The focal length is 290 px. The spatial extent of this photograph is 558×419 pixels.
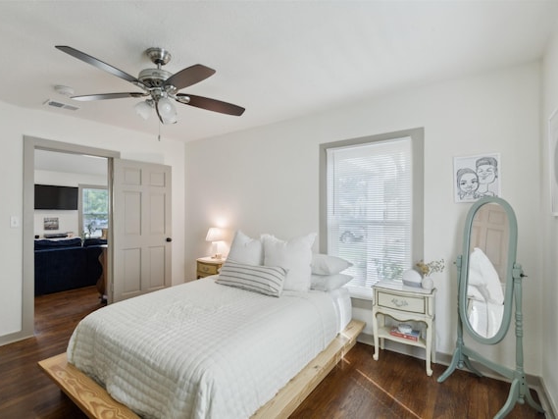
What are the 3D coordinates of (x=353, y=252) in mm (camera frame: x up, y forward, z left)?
(-473, 3195, -811)

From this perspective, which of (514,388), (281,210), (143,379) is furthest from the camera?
(281,210)

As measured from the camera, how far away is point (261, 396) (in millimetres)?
1672

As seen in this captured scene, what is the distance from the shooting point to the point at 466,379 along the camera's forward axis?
240 centimetres

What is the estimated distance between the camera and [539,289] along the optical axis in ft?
7.57

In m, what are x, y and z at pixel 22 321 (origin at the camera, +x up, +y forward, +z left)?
(-1.23, 3.08, 2.84)

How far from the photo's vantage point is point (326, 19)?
1.77 m

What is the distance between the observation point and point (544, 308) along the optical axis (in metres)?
2.24

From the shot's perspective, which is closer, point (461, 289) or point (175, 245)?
point (461, 289)

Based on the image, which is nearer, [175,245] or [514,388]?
[514,388]

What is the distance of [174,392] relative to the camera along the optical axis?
146 centimetres

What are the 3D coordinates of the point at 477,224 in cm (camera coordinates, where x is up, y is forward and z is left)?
(-12, 242, -161)

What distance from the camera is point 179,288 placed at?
2765 millimetres

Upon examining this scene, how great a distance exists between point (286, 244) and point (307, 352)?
41.2 inches

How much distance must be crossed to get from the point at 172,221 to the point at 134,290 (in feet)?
3.85

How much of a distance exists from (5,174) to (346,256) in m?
3.82

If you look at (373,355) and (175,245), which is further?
(175,245)

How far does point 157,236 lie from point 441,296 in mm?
3781

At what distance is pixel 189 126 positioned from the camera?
3887 millimetres

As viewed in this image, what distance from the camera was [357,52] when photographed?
2162 mm

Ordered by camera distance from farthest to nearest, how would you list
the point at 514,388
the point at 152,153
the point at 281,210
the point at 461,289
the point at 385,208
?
the point at 152,153 → the point at 281,210 → the point at 385,208 → the point at 461,289 → the point at 514,388

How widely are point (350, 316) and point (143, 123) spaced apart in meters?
3.48

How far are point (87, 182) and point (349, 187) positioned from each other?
8249 mm
